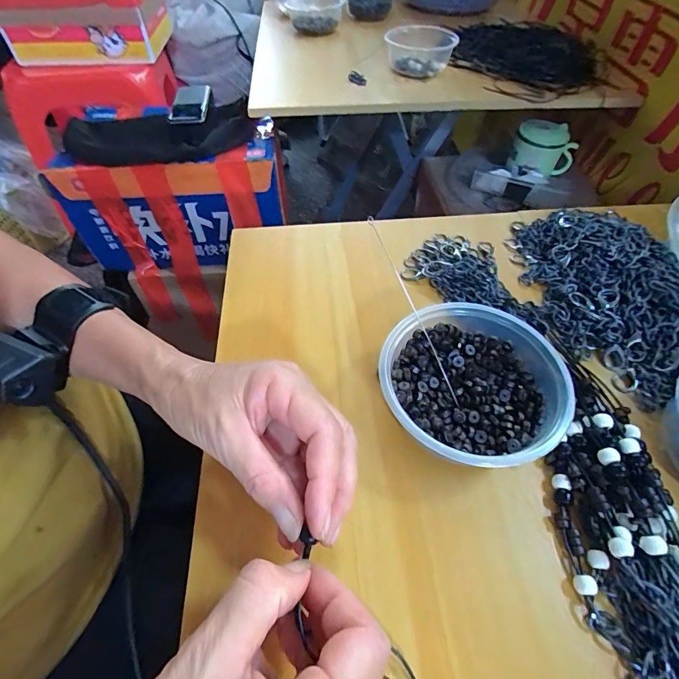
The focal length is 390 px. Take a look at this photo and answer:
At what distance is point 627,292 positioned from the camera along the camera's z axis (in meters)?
0.304

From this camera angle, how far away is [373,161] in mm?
1374

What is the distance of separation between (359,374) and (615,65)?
0.693m

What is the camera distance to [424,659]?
7.54 inches

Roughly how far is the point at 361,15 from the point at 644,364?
2.886 ft

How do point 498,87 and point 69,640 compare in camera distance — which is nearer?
point 69,640

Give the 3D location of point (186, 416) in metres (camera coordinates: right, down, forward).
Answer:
(-0.082, 0.042, 0.209)

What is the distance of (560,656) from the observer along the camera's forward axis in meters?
0.193

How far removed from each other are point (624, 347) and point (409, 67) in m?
0.573

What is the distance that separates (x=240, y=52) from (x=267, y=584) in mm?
1266

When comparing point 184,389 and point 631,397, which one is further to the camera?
point 631,397

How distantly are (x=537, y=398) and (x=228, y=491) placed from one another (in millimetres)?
202

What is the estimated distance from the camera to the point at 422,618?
7.95 inches

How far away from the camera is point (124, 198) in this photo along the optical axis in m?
0.588

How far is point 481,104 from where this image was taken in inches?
22.94

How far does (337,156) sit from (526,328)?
1338 millimetres

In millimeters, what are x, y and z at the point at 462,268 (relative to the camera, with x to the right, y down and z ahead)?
(107, -62, 336)

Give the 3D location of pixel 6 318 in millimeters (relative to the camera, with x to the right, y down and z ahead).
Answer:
(-231, -15, 268)

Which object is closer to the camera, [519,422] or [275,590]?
[275,590]

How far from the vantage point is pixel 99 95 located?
86.5cm

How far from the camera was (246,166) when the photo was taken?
0.575 meters

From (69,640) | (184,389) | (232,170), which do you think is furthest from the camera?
(232,170)

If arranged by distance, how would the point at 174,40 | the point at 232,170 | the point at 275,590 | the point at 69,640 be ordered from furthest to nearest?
the point at 174,40, the point at 232,170, the point at 69,640, the point at 275,590
